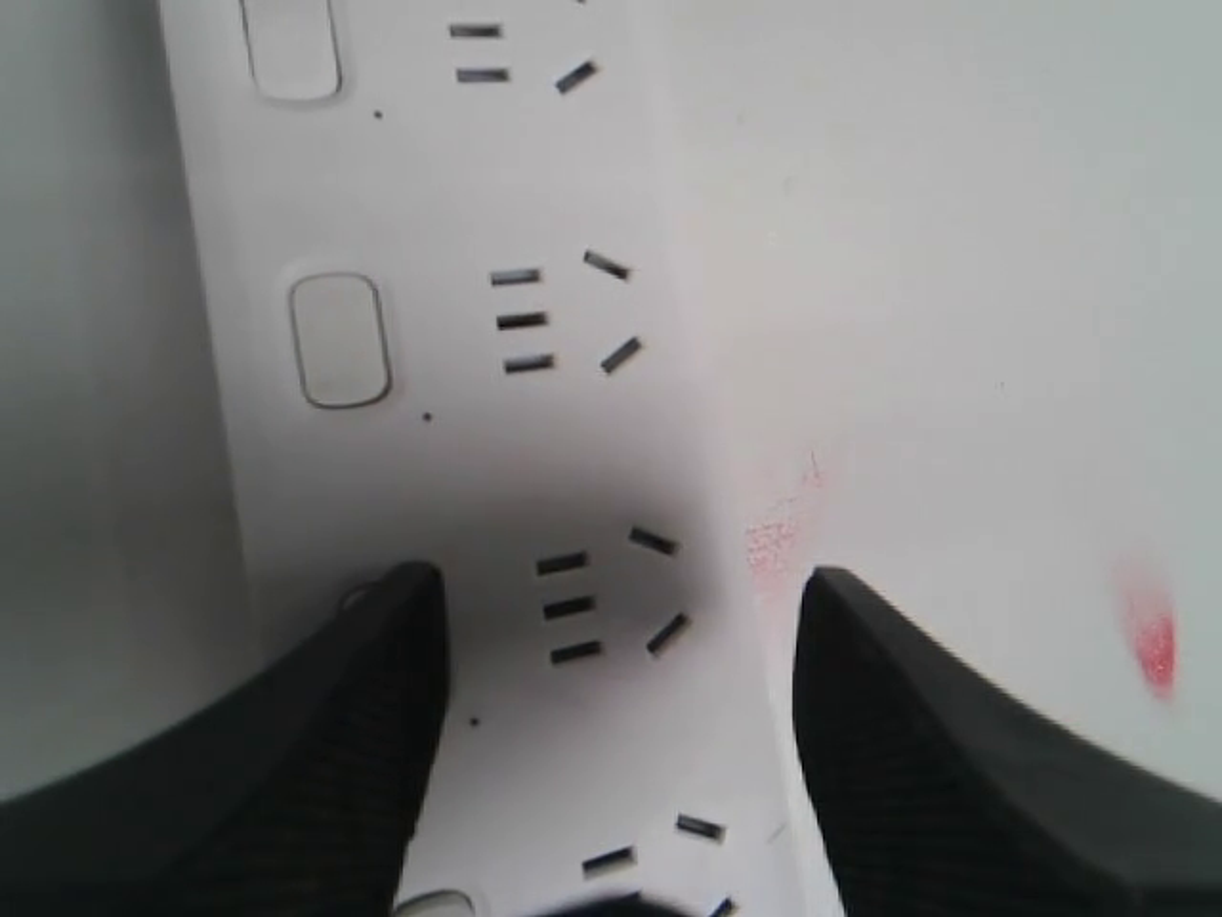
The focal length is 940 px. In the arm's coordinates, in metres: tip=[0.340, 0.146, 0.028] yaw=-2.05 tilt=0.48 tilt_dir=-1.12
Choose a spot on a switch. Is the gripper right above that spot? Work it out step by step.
Switch: at (340, 339)
Where the gripper would land: (588, 659)
Error right in the image ~ -0.036 m
Error up in the image ~ 0.043 m
Image right, in the arm's axes = (cos(yaw), sin(yaw)) = (cos(-2.05), sin(-2.05)) = (-0.461, -0.887)
Image up, in the arm's axes = (-sin(yaw), cos(yaw)) = (0.887, -0.461)
Move = error right * image right + error up * image up = -0.036 * (-0.461, -0.887) + 0.043 * (0.887, -0.461) = (0.055, 0.012) m
Target = tip + move = (0.340, 0.146) + (0.055, 0.012) = (0.395, 0.158) m
Length of the move = sqrt(0.055**2 + 0.012**2) = 0.056 m
Lined up (within 0.02 m)? 0.056 >= 0.02, so no
